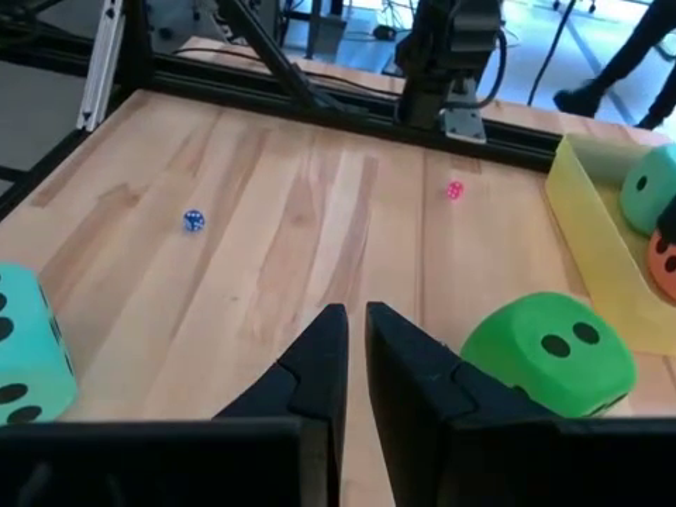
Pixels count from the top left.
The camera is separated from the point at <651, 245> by 472 millimetres.
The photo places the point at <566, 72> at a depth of 3046 millimetres.
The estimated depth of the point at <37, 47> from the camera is 586 millimetres.
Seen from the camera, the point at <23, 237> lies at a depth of 377 millimetres.
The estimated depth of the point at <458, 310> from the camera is 399 millimetres.
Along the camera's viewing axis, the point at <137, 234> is 399 millimetres out.
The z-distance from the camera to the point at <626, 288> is 380 millimetres.
